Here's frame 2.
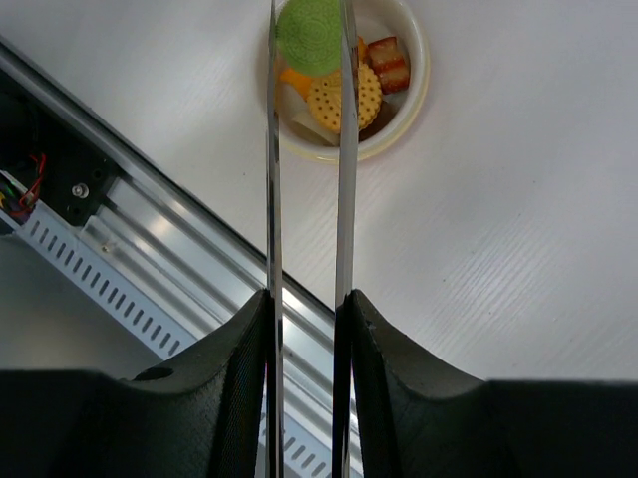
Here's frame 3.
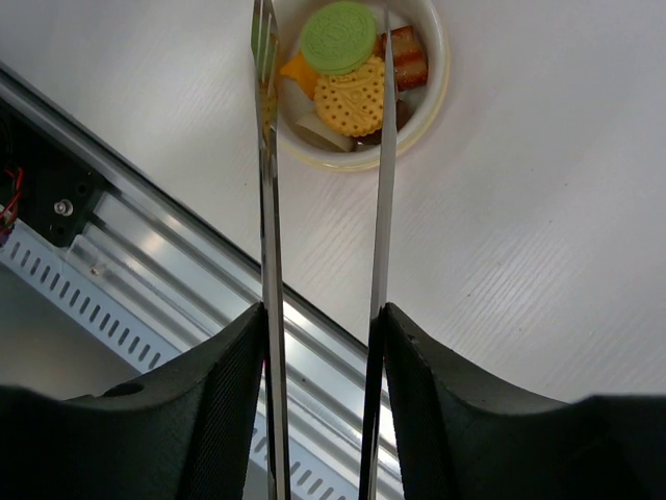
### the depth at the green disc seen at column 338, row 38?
22.8 centimeters

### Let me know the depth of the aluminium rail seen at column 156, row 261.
32.0 centimeters

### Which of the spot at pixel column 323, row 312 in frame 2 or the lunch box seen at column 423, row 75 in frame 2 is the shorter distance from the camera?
the lunch box seen at column 423, row 75 in frame 2

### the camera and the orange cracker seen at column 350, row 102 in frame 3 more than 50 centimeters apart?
no

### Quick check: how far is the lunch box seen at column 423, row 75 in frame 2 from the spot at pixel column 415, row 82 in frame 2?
0.6 centimeters

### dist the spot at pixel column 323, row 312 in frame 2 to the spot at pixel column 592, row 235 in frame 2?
20.4 centimeters

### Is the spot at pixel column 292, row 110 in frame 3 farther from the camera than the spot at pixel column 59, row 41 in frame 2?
no

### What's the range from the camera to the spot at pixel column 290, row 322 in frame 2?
32.5 centimeters

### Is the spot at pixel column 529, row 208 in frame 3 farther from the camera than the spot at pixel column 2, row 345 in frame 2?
no

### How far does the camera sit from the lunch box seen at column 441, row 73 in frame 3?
21.2 centimeters

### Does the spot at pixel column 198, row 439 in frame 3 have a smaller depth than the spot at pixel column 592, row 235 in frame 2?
yes

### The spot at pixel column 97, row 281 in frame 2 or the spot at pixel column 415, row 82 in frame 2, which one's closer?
the spot at pixel column 415, row 82 in frame 2

